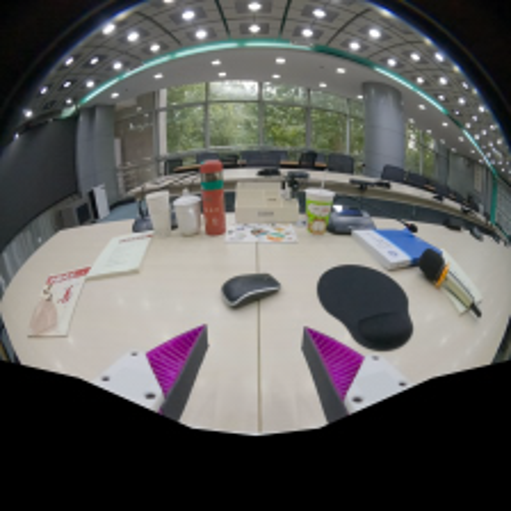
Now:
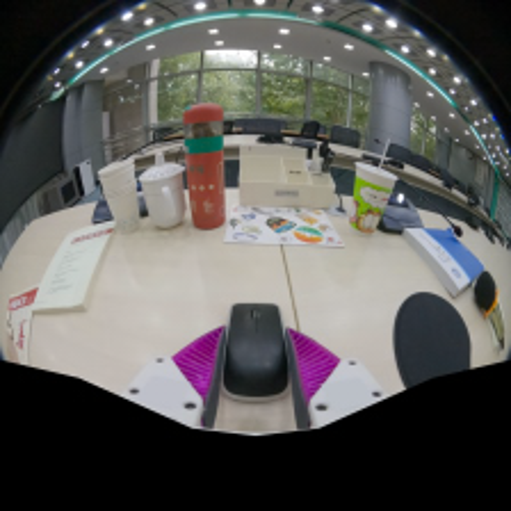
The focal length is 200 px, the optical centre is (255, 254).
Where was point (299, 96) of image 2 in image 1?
[302, 124]
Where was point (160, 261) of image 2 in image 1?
[187, 250]
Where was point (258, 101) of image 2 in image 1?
[261, 133]
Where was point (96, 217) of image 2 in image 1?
[136, 228]
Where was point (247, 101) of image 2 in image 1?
[252, 131]
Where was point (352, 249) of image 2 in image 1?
[303, 243]
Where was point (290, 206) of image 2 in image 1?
[268, 222]
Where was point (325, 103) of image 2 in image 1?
[326, 130]
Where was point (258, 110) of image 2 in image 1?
[262, 142]
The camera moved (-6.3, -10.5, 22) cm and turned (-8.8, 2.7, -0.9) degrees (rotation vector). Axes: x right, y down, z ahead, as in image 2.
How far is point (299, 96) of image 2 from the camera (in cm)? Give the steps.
Match in image 1: (302, 124)
Lens distortion: too large to triangulate
Estimated depth ≈ 378.2 cm
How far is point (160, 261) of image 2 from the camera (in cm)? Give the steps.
Match in image 1: (187, 250)
Lens distortion: too large to triangulate
Estimated depth ≈ 28.8 cm
